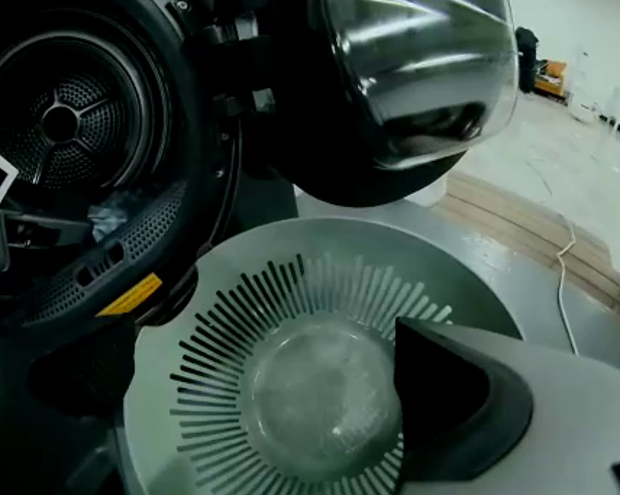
Operator: Which one is deeper in the image, pixel (135,171) or pixel (249,413)?
Robot: pixel (135,171)
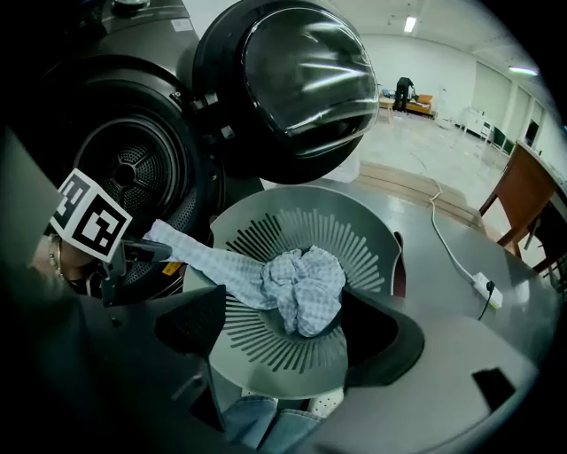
Operator: Which one is deeper in the image, pixel (294,113) or pixel (395,250)?
Robot: pixel (294,113)
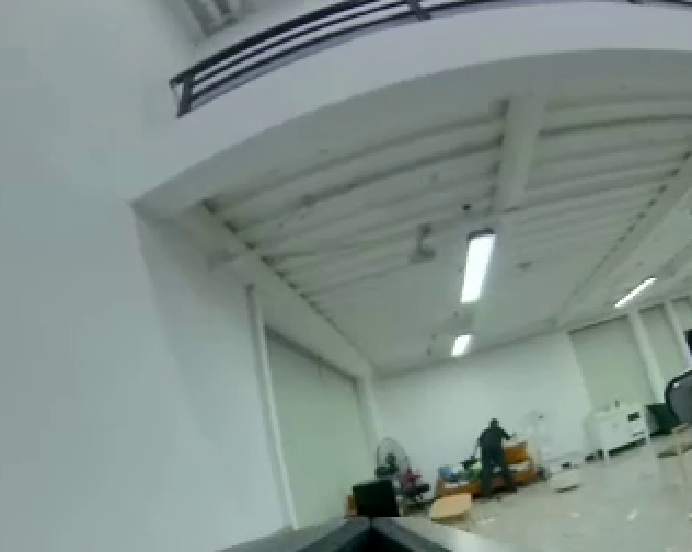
Operator: Which one is deeper in the image, pixel (489,79) or pixel (430,152)?
Robot: pixel (430,152)
